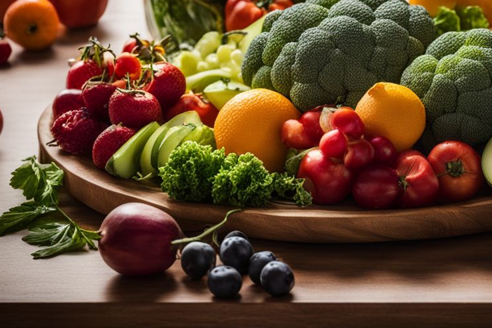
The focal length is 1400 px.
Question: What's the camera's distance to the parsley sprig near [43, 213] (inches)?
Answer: Depth: 39.7in.

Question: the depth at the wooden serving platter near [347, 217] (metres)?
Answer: Close to 0.969m.

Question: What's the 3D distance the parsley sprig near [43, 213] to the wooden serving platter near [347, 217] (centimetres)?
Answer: Straight line: 22.4cm.

